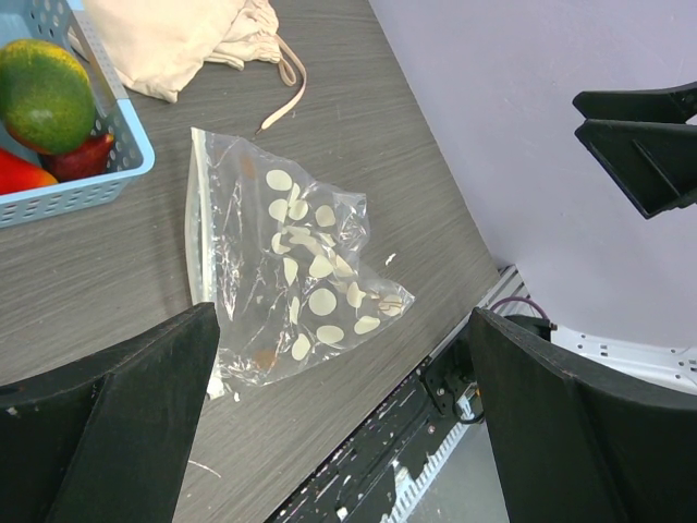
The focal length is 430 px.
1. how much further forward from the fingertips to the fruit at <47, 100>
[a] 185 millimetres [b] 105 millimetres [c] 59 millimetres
[a] 185 millimetres
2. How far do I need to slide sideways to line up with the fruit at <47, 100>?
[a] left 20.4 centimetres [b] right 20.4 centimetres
[a] left 20.4 centimetres
